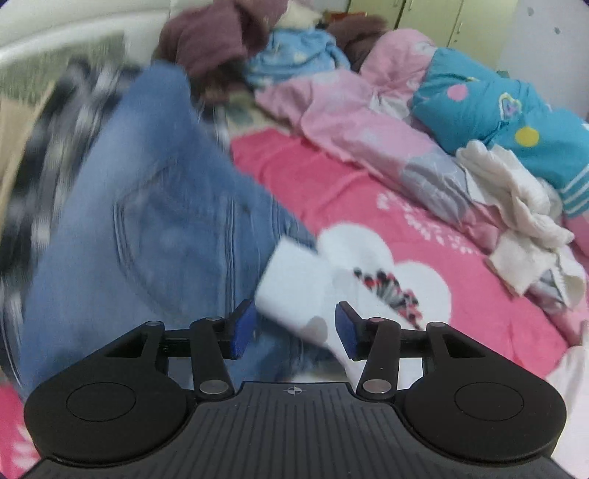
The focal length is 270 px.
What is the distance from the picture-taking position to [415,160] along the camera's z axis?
422mm

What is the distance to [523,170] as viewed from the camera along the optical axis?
0.35m

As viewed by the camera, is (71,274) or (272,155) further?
(272,155)

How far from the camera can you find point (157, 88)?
5.60 inches

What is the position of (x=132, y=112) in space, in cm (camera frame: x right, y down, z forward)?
(-9.7, -7.6, 13.0)

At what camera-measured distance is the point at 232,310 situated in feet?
0.58

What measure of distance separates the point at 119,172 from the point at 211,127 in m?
0.17

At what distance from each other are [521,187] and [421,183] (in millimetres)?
188

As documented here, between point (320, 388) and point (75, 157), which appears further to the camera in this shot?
point (75, 157)

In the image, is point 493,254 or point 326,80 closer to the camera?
point 493,254

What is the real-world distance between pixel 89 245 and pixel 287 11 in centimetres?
70.9

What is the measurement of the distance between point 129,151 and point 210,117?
0.17m

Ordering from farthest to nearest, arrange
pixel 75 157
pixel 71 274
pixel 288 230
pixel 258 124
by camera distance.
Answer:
1. pixel 258 124
2. pixel 288 230
3. pixel 75 157
4. pixel 71 274

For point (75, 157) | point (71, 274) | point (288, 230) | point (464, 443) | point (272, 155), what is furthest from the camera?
point (272, 155)

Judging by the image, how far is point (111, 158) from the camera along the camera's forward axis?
11.9 centimetres

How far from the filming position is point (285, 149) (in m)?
0.45

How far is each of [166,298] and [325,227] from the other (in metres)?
0.23

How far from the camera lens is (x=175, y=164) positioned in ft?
0.52

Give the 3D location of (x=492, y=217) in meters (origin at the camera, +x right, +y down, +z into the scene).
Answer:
(0.344, -0.040, 0.392)

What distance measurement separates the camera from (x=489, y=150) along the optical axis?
0.38m

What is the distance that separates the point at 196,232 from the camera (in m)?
0.17

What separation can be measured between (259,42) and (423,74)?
469 millimetres

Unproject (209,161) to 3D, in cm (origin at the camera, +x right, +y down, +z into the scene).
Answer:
(-6.4, -5.9, 19.2)
